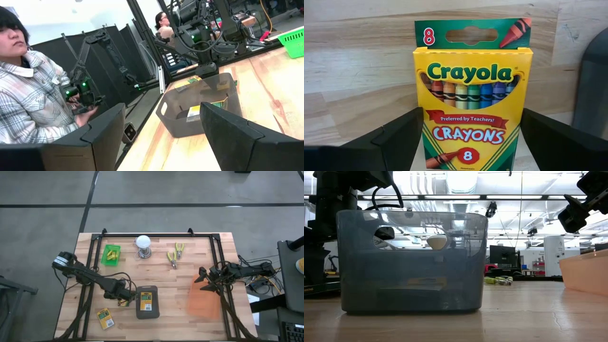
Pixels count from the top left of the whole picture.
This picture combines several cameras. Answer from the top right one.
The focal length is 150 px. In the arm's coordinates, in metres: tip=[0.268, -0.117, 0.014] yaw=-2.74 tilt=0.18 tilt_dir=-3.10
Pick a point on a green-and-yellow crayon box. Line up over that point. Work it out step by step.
Green-and-yellow crayon box: pixel (470, 104)
Where the gripper would land: (471, 113)
Gap right in the image: about -0.003 m
Gap up in the image: about 0.012 m
Image right, in the arm's axes = (cos(yaw), sin(yaw)) = (cos(-2.74), sin(-2.74)) = (-0.920, -0.391)
Image up, in the arm's axes = (-sin(yaw), cos(yaw)) = (0.391, -0.920)
Move = gap right * image right + gap up * image up = -0.003 * (-0.920, -0.391) + 0.012 * (0.391, -0.920) = (0.007, -0.010) m
Goal = tip + move = (0.268, -0.117) + (0.007, -0.010) = (0.275, -0.127) m
Distance to move = sqrt(0.007^2 + (-0.010)^2) = 0.012 m
Lined up to begin with (within 0.02 m)? 0.012 < 0.02, so yes
